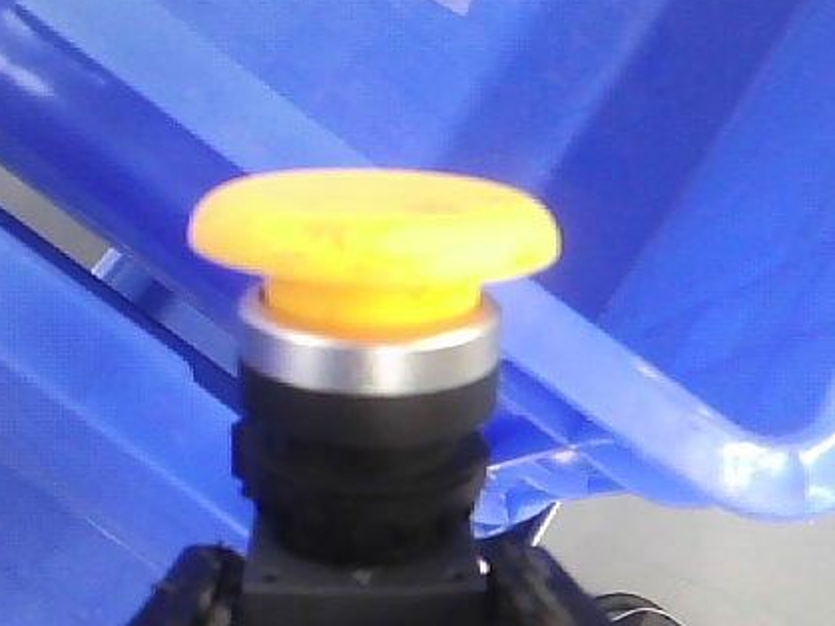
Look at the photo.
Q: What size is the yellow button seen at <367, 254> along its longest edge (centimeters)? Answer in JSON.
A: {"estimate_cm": 3.8}
